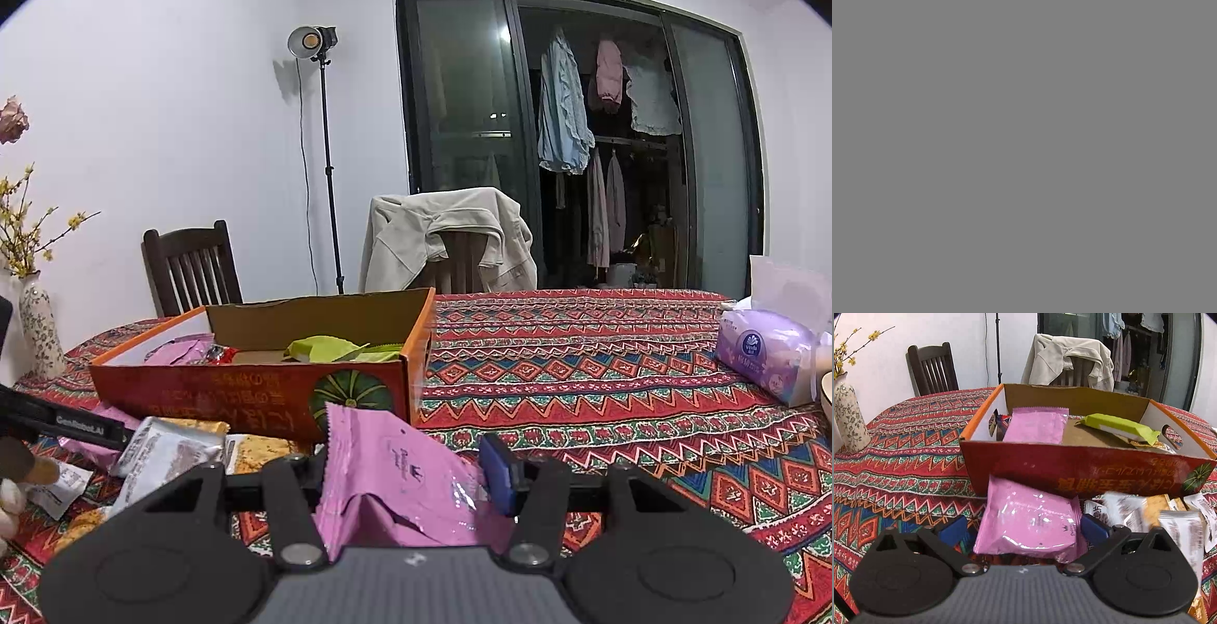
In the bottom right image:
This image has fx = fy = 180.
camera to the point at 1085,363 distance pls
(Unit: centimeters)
Approximately 93.7 centimeters.

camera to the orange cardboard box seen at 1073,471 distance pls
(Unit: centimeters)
Approximately 15.9 centimeters.

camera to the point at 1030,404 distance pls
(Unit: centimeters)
Approximately 34.3 centimeters.

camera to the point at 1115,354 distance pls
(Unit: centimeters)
Approximately 224.3 centimeters.

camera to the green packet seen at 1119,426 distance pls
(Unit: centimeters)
Approximately 25.7 centimeters.

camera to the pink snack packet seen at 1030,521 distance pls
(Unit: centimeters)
Approximately 13.6 centimeters.

